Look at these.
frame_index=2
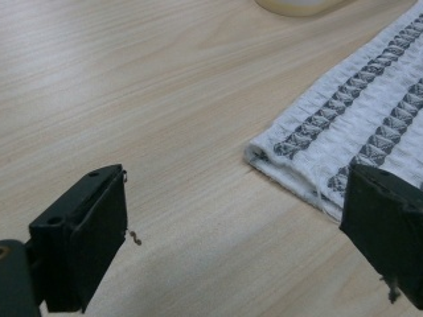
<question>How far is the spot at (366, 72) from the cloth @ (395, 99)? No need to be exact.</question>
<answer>About 1 inch, straight-line.</answer>
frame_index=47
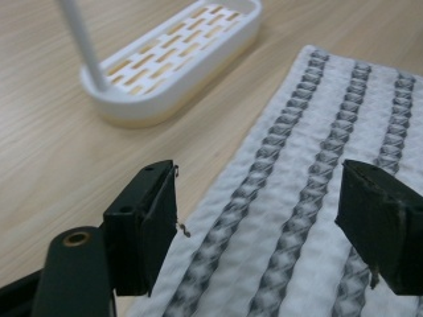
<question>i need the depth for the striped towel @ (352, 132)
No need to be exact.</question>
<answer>Roughly 7 inches.</answer>
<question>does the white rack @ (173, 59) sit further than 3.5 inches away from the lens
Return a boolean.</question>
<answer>true</answer>
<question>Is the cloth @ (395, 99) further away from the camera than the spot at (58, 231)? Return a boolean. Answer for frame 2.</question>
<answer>true</answer>
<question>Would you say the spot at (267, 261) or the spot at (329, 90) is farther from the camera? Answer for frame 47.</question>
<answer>The spot at (329, 90), by depth.</answer>
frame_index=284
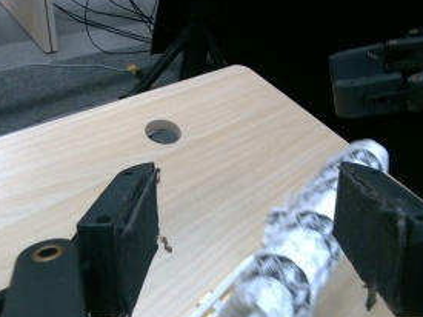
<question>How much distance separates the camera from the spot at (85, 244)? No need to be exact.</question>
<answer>3 inches from the camera.</answer>
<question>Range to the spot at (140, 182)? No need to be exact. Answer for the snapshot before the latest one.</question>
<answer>About 3 inches from the camera.</answer>
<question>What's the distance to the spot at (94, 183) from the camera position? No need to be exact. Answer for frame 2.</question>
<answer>The spot at (94, 183) sits about 3 inches away.</answer>
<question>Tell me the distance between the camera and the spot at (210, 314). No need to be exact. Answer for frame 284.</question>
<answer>12 inches from the camera.</answer>
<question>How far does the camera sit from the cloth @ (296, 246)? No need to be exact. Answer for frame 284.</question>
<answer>Roughly 6 inches from the viewpoint.</answer>
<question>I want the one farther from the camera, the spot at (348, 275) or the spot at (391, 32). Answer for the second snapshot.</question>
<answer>It's the spot at (391, 32).</answer>
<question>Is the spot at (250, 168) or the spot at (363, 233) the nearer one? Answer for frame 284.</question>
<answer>Pretty sure it's the spot at (363, 233).</answer>
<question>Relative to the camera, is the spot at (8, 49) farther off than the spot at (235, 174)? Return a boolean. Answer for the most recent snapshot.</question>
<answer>true</answer>
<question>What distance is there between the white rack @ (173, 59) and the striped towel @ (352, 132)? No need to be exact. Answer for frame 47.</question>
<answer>Roughly 5 inches.</answer>
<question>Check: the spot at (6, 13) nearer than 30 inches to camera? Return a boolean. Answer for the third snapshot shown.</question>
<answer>false</answer>
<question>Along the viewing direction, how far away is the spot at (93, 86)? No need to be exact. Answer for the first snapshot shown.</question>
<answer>I'd estimate 7 inches.</answer>
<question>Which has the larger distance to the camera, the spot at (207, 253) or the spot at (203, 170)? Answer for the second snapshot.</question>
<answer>My answer is the spot at (203, 170).</answer>
